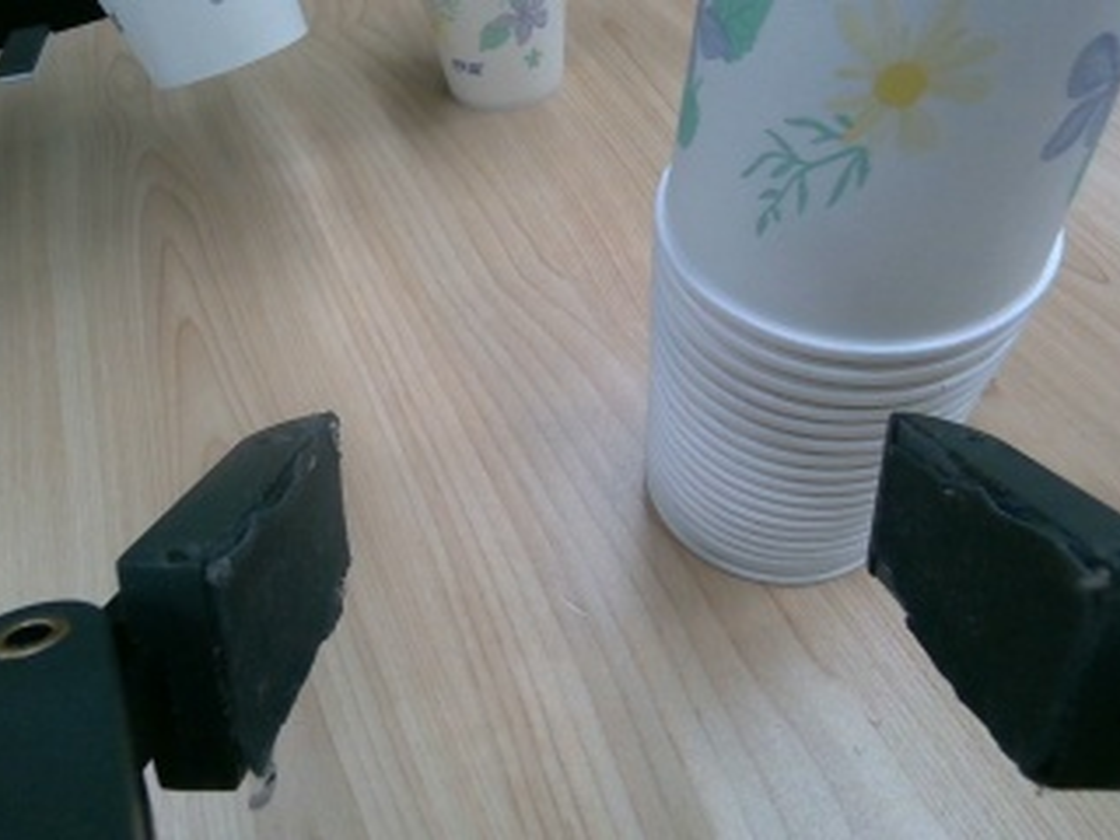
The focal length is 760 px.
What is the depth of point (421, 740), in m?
0.185
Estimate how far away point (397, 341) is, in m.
0.260
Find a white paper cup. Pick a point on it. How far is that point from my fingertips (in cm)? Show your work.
Where the fingertips would meet: pixel (606, 477), depth: about 11.2 cm
White paper cup: pixel (197, 40), depth: about 22.6 cm
Ahead = object depth - fingertip depth = 22.6 - 11.2 = 11.4 cm
Right of the fingertips: about -11.3 cm
Down from the fingertips: about -12.2 cm
Straight-line distance = sqrt(ahead^2 + right^2 + down^2) = sqrt(11.4^2 + (-11.3)^2 + (-12.2)^2) = 20.2 cm
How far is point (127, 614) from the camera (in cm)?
6.5
